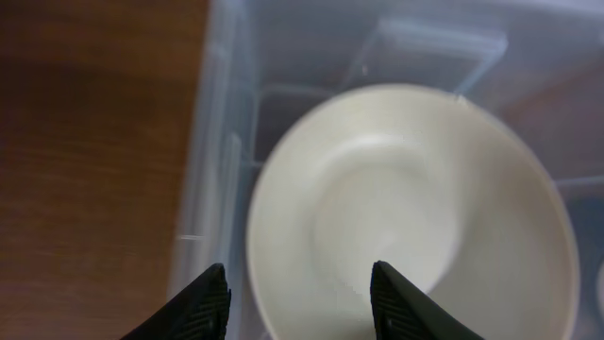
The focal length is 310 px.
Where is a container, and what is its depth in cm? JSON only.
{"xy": [511, 53], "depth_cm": 21.1}
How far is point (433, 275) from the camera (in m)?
0.230
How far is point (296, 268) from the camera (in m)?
0.214
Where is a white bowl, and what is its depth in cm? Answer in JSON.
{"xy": [403, 183], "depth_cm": 25.0}
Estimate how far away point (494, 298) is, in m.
0.214
